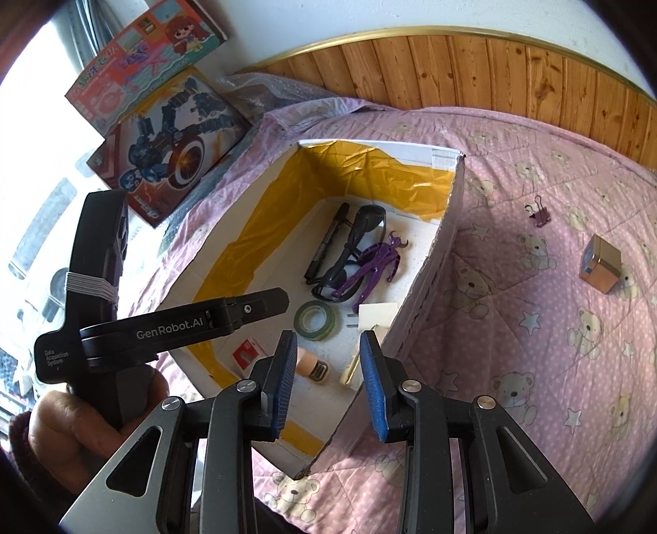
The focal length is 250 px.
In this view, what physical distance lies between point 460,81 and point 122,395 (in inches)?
28.86

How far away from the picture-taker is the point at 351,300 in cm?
29.6

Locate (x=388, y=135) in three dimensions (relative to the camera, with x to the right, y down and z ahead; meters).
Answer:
(0.136, -0.296, 0.479)

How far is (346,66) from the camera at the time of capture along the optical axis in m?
0.509

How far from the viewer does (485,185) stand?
0.326 meters

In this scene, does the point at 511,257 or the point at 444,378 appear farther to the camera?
the point at 511,257

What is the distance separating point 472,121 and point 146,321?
0.657m

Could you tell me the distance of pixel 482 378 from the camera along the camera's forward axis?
0.646 ft

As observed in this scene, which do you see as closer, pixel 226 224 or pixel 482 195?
pixel 226 224

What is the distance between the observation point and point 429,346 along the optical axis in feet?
0.776

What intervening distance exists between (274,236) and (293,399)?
218 millimetres

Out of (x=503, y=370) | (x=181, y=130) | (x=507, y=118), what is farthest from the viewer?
(x=181, y=130)

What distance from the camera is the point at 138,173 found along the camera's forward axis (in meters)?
0.528

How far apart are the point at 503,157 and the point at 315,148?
0.346 meters

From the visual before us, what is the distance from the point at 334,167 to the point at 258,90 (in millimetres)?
522

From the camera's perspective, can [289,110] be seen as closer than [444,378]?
No

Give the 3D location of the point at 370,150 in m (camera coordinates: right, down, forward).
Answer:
(0.054, -0.146, 0.274)

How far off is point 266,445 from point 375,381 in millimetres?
100

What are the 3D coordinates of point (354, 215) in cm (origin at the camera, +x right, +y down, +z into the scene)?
(4.3, -8.3, 36.4)

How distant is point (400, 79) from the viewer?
1.572ft

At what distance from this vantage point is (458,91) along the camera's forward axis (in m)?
0.426

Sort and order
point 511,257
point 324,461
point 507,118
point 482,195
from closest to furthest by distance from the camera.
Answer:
point 324,461
point 511,257
point 482,195
point 507,118

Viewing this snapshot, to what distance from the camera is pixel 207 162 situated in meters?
0.647
